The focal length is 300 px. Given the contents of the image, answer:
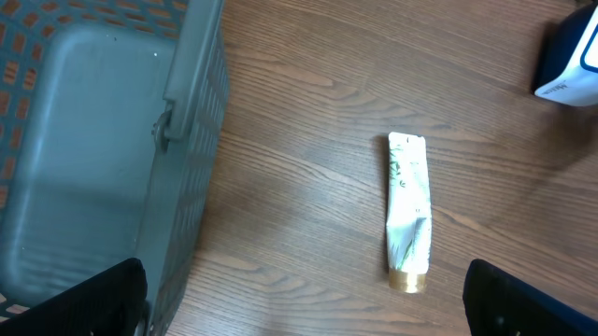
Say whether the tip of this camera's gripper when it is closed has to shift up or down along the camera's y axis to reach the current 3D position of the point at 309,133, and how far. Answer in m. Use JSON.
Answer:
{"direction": "up", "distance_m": 0.084}

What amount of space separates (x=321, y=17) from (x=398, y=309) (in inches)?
17.28

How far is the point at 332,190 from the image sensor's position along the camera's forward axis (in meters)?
0.434

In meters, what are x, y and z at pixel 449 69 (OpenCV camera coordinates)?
(0.224, -0.149, 0.452)

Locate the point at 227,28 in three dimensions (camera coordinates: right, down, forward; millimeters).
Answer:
(-104, -200, 431)

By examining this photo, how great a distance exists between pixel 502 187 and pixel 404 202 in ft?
0.563

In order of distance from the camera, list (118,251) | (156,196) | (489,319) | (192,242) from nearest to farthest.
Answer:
(489,319) < (156,196) < (192,242) < (118,251)

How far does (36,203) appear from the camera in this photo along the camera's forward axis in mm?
393

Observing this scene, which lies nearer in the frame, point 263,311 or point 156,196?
point 156,196

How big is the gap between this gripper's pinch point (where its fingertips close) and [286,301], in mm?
365

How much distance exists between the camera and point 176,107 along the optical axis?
146mm

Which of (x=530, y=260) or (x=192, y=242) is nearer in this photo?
(x=192, y=242)

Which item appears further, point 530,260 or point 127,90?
point 530,260

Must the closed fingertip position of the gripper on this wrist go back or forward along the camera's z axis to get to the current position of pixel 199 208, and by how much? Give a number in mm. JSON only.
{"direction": "forward", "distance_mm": 266}

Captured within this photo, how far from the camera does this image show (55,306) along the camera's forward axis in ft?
0.215

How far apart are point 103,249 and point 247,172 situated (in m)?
0.215

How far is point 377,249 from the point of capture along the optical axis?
0.436 meters

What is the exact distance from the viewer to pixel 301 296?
427mm

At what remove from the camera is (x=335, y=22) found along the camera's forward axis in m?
0.442

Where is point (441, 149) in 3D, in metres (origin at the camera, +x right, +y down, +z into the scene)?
(0.209, -0.028, 0.447)

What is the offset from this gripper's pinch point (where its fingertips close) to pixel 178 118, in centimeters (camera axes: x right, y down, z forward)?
(-5.7, -5.8, 5.0)

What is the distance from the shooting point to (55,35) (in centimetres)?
38.2

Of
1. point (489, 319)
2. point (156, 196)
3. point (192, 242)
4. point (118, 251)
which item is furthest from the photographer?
point (118, 251)

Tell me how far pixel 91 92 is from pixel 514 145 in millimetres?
609

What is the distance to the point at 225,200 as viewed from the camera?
1.391 ft

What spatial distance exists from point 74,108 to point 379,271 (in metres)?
0.475

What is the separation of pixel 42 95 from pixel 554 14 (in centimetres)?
74.5
